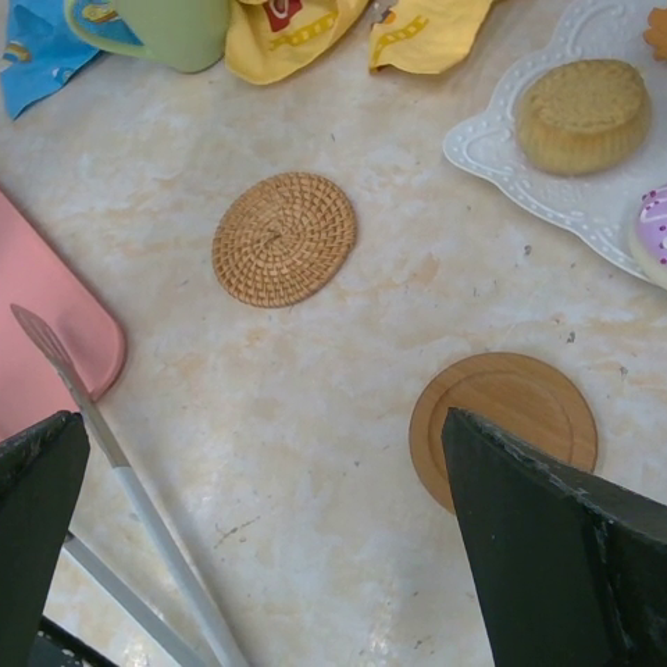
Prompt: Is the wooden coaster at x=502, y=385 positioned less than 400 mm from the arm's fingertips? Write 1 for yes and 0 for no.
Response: 1

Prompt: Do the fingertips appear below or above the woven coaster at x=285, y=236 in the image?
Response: below

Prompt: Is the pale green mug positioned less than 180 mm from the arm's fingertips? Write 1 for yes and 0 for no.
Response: 0

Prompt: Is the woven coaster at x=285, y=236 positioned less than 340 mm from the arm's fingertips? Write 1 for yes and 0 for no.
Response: 1

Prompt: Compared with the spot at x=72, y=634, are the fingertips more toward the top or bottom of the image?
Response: top

